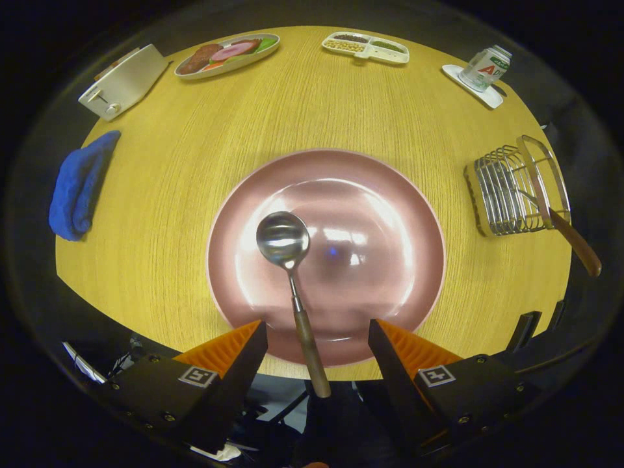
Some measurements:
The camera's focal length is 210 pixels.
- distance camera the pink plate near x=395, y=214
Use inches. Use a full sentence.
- The depth of the pink plate near x=395, y=214 is 6.8 in.
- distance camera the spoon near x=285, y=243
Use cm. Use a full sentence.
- The spoon near x=285, y=243 is at a depth of 15.9 cm.
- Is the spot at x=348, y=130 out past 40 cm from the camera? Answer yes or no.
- No.
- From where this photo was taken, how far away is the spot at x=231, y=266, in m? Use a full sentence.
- Measured from the camera, the spot at x=231, y=266 is 0.171 m away.
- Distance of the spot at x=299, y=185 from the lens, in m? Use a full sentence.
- The spot at x=299, y=185 appears at a camera distance of 0.177 m.
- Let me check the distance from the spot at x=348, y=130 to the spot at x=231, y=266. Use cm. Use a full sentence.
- The spot at x=348, y=130 and the spot at x=231, y=266 sit about 18.8 cm from each other.
